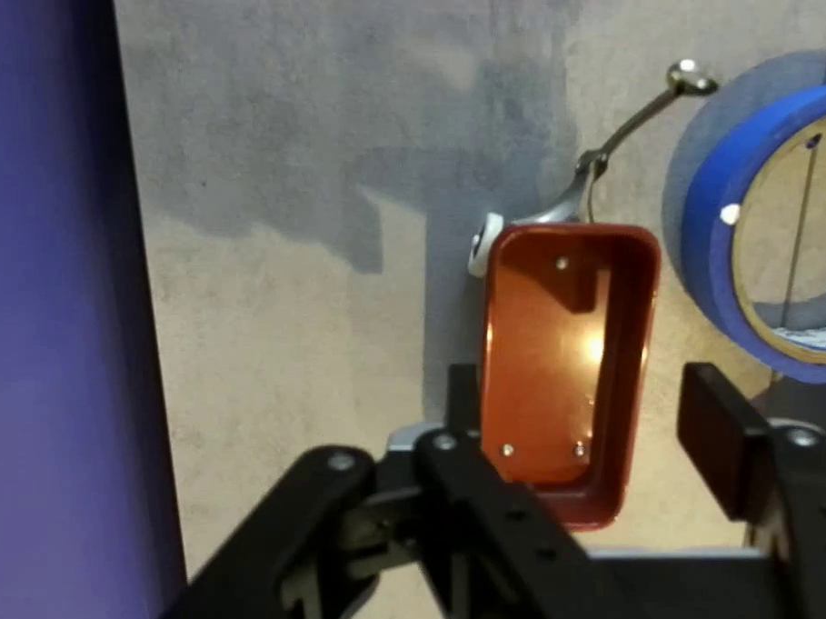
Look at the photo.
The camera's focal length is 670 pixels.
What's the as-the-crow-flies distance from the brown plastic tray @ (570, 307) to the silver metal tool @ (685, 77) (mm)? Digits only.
82
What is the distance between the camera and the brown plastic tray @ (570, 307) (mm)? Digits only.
218
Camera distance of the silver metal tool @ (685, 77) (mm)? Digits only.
213
